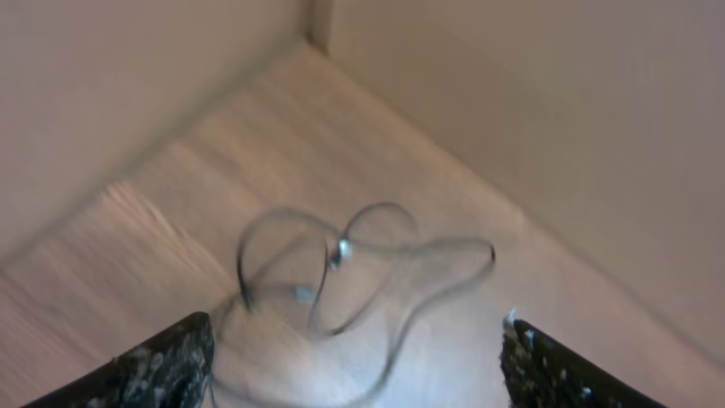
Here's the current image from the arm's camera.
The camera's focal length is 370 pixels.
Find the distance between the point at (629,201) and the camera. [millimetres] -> 473 mm.
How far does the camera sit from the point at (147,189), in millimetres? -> 515 mm.
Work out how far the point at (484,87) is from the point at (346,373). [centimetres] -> 41.9 cm.
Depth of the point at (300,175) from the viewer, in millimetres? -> 566 mm.
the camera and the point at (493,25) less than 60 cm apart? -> Yes.
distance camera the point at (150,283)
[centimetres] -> 47.3 cm.
